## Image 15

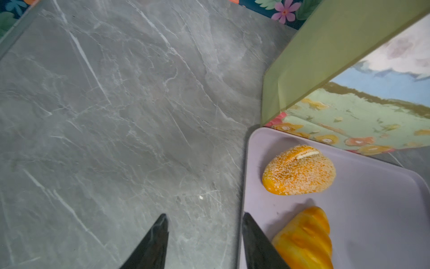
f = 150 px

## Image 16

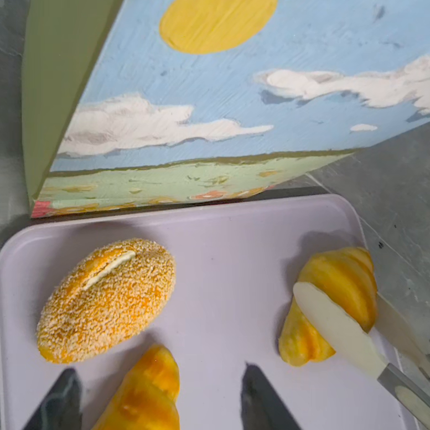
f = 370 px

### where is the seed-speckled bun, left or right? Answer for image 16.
Left

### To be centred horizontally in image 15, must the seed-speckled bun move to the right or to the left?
Left

